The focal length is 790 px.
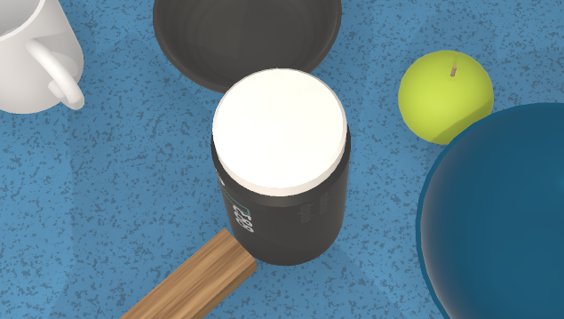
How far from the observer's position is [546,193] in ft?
1.661

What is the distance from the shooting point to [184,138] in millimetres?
540

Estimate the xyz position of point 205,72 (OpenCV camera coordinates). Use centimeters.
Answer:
(-5.3, -6.0, 54.9)

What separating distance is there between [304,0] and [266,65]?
57 mm

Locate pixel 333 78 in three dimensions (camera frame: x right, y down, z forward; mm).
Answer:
(36, -57, 556)

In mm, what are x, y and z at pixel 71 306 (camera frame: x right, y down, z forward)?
(-129, 90, 494)

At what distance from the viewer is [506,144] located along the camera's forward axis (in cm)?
49.3

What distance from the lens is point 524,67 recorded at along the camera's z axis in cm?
55.4

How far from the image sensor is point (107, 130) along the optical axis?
0.544 meters

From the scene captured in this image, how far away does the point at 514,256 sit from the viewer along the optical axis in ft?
1.617

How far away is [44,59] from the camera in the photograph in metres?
0.482

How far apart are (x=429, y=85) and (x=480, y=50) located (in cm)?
9.4

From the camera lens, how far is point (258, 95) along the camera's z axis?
407 mm

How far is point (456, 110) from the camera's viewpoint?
48.6 centimetres
